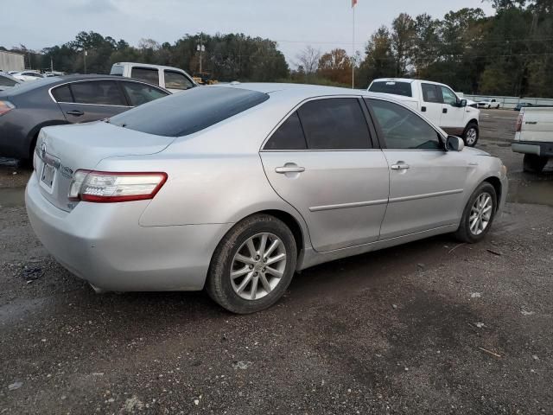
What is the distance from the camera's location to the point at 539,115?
29.2 feet

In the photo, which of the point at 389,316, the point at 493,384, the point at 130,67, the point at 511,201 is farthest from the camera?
the point at 130,67

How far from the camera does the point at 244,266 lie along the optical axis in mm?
3176

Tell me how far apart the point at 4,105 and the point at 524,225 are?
24.5 feet

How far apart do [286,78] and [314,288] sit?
62799mm

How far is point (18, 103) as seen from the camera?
22.8ft

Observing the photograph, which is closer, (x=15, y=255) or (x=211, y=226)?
(x=211, y=226)

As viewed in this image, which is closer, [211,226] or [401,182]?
[211,226]

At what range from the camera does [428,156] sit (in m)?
4.27

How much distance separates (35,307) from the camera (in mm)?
3236

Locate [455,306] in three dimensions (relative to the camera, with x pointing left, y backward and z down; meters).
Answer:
(-1.38, -3.60, 0.76)

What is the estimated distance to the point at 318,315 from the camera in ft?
11.0

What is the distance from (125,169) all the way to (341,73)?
75.3m

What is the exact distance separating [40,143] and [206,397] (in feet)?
7.27

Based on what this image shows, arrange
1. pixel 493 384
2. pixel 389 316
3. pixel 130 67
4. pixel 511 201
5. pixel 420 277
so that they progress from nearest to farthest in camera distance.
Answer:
pixel 493 384 < pixel 389 316 < pixel 420 277 < pixel 511 201 < pixel 130 67

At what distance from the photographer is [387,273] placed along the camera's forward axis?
4.19m

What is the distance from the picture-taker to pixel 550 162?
11797 mm

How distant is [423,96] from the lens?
12.4m

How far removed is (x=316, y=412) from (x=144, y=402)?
0.87 meters

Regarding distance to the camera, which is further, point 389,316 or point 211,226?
point 389,316

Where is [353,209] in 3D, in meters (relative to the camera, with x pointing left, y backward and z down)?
(-0.60, -3.65, 0.02)

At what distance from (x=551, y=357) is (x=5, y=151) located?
23.9 ft

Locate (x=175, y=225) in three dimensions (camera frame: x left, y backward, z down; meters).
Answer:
(0.59, -2.76, 0.10)
